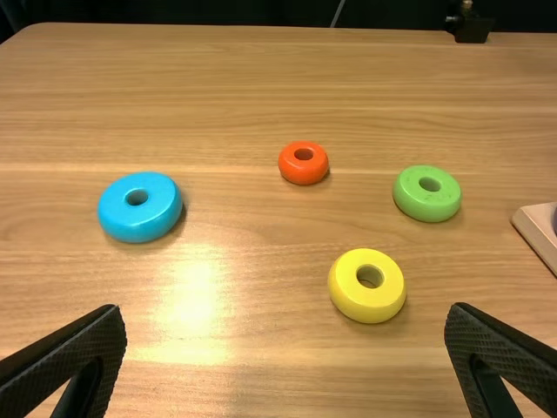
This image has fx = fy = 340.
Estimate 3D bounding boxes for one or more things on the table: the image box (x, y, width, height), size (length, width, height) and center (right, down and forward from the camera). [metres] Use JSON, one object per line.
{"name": "yellow ring", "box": [328, 248, 78, 75], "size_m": [0.045, 0.044, 0.020], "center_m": [0.054, 0.050, 0.215]}
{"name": "blue ring", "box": [97, 172, 86, 71], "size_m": [0.056, 0.055, 0.022], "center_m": [-0.101, 0.001, 0.256]}

